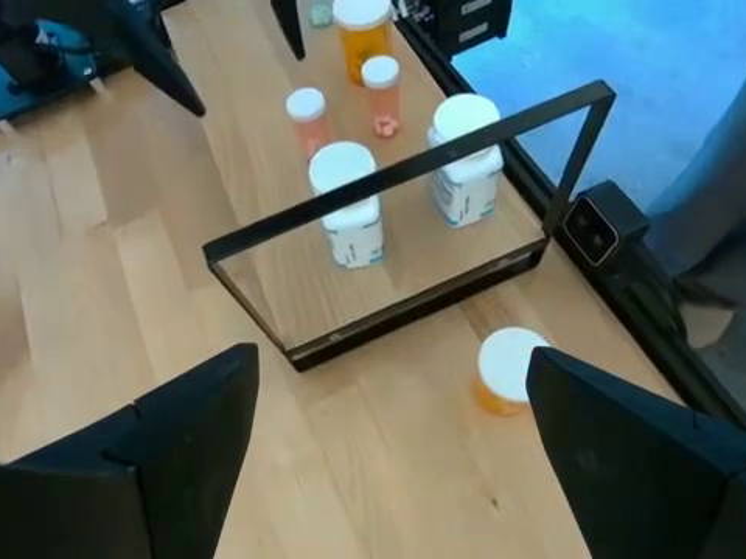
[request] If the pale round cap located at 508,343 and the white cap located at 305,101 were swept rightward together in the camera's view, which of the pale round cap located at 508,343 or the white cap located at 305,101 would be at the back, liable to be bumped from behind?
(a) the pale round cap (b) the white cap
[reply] b
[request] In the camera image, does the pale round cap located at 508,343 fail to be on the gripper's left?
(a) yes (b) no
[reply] a
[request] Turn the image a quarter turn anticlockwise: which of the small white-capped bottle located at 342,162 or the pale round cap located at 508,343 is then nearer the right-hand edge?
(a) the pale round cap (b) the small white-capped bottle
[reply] a
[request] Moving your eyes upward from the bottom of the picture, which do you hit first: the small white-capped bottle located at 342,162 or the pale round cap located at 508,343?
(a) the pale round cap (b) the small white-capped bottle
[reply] a
